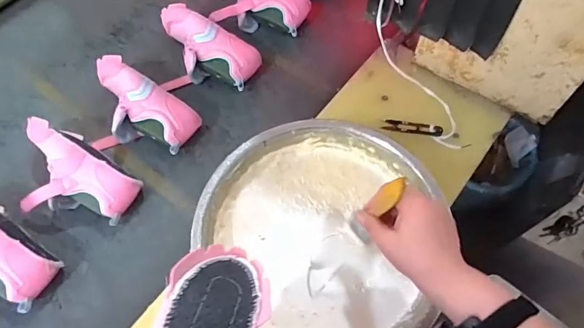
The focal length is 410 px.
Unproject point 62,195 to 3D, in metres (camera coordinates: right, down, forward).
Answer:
(-0.383, 0.053, 0.693)

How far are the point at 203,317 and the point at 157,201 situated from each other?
423mm

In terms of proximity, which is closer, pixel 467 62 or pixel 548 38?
pixel 548 38

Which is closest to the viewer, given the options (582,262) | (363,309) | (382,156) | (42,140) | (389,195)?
(389,195)

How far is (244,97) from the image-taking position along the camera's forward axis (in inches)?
32.25

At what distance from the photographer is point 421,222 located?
0.414m

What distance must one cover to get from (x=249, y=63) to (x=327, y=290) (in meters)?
0.462

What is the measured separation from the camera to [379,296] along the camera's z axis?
0.553m

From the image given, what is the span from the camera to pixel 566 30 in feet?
1.855

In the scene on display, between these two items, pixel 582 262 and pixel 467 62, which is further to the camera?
pixel 582 262

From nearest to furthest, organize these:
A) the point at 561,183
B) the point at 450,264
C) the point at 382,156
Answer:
the point at 450,264 → the point at 382,156 → the point at 561,183

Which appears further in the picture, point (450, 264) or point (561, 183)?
point (561, 183)

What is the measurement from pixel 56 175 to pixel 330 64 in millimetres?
540

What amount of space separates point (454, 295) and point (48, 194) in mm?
646

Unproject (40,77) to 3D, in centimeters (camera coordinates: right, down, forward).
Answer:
(-52.5, -18.0, 86.7)

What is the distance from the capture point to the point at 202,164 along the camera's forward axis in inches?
29.94

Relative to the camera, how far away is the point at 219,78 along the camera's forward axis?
0.812 meters

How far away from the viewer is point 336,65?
83.1cm

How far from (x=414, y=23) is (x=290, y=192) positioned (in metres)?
0.348

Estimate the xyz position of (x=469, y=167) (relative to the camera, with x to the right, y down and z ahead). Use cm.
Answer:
(29.2, 0.6, 67.5)

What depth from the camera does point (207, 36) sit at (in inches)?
32.25

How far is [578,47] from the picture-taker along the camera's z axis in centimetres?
57.1

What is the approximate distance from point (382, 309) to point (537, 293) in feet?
3.247
